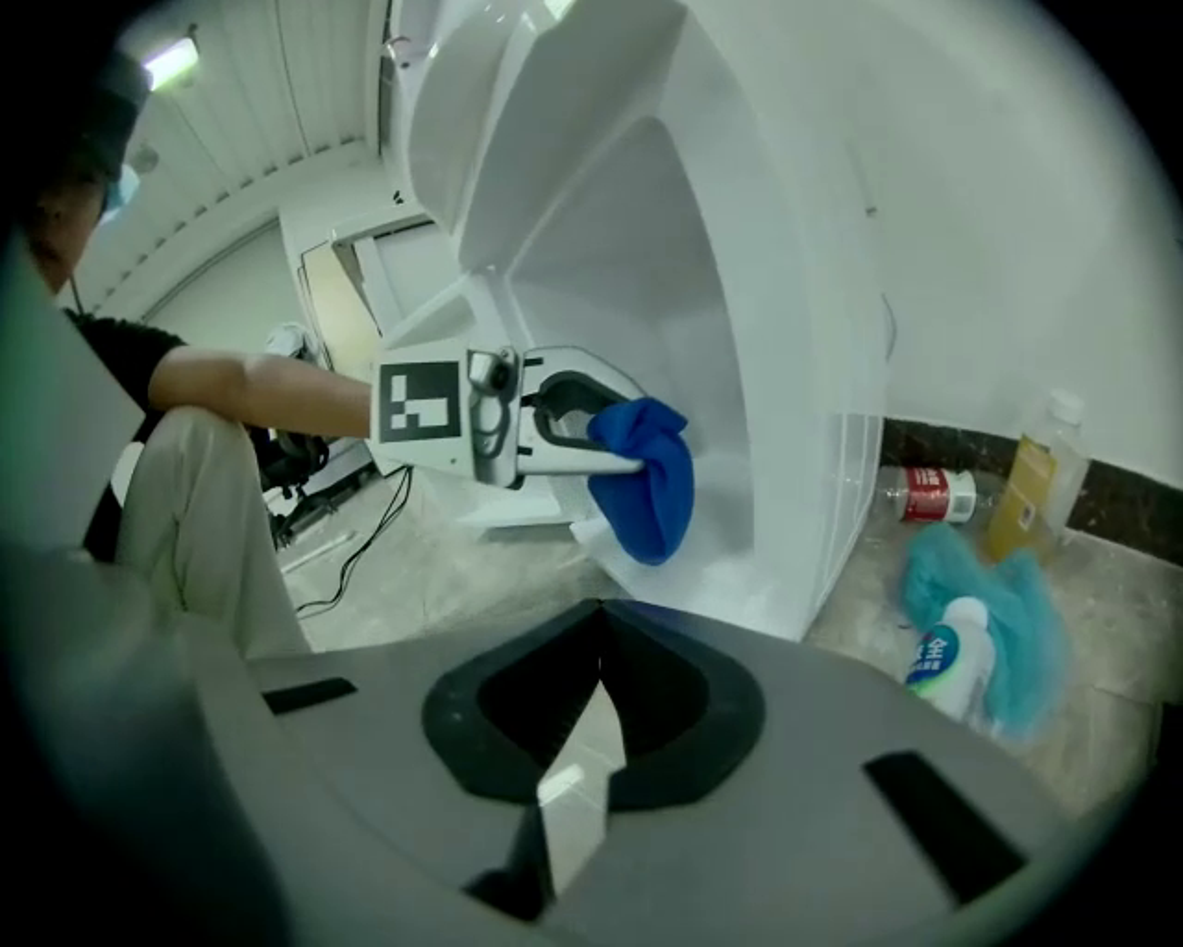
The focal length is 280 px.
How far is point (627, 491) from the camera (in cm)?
21.5
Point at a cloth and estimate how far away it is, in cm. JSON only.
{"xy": [653, 487], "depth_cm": 20.1}
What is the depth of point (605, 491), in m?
0.227
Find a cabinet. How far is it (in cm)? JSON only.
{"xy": [740, 278], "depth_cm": 9.1}
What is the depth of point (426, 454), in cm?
15.5
